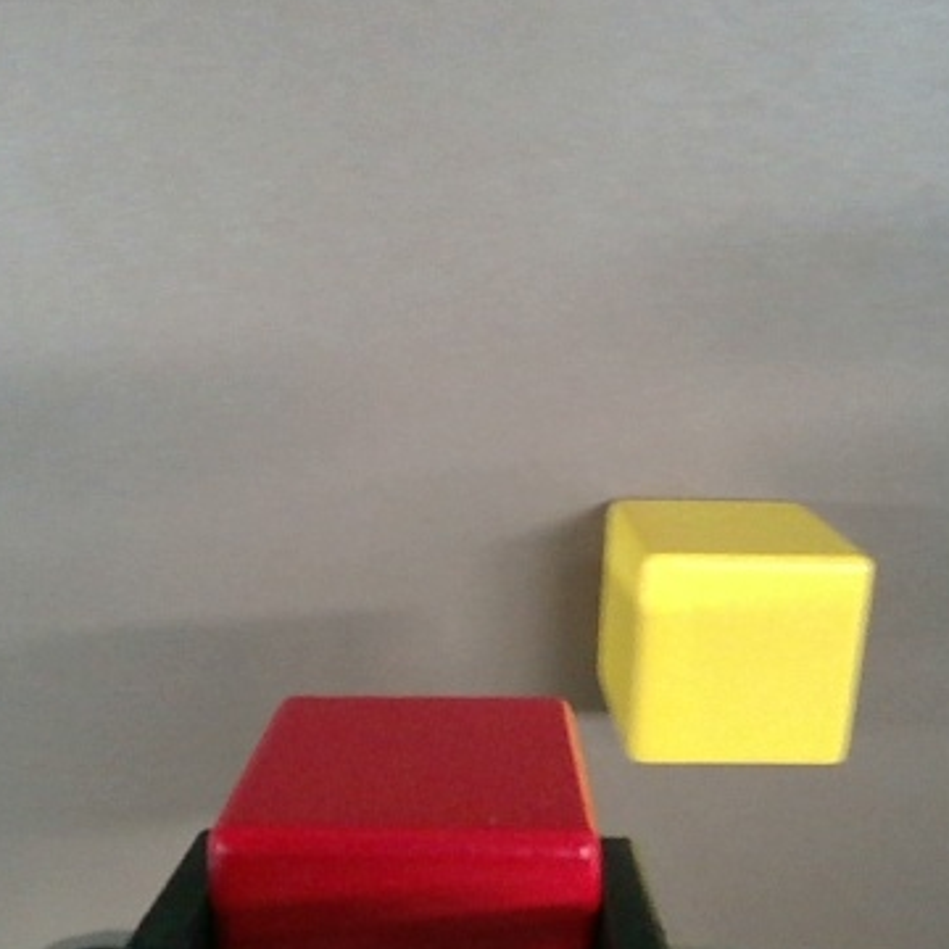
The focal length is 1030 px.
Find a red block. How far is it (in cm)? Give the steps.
Location: (399, 913)
Opposite edges: (214, 927), (597, 927)
Span in the image = 597 - 214 = 383 px
Physical span: about 4.8 cm
Depth = focal length * physical span / span in the image = 1030 * 4.8 / 383 = 12.9 cm
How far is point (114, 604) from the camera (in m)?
0.27
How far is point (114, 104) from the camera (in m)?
0.24
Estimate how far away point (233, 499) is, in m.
0.26
